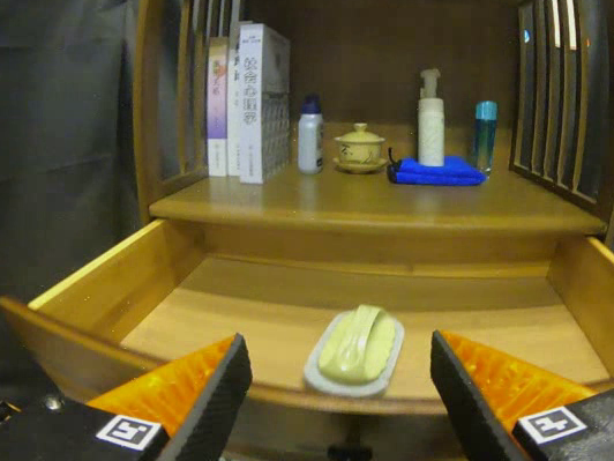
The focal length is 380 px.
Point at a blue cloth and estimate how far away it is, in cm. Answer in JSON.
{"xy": [454, 172], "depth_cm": 52.5}
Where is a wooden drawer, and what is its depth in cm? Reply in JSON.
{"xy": [197, 282], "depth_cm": 43.5}
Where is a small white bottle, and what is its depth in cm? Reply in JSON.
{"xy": [309, 123], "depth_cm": 56.2}
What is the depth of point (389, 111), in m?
0.671
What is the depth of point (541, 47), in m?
0.512
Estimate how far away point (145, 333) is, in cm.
31.9
